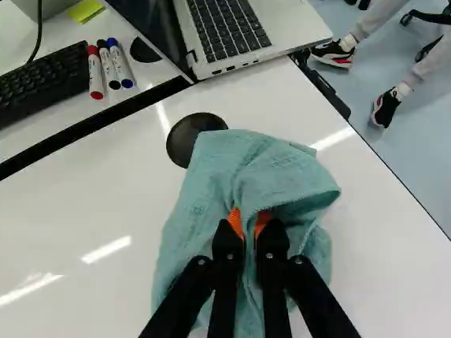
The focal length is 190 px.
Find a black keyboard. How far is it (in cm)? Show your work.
Position in the image: (231, 31)
Endpoints: (195, 26), (250, 7)
Size in pixels = √((250 − 195)² + (26 − 7)²) = 58 px
Physical size ≈ 10.3 cm
Depth = focal length × physical size / size in pixels = 190 × 10.3 / 58 = 33.7 cm
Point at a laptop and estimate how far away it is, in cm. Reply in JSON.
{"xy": [212, 30], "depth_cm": 31.0}
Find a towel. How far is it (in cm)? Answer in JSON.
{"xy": [252, 172], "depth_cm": 15.1}
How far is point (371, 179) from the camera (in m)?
0.226
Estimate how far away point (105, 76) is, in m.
0.314
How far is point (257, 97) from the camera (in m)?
0.281
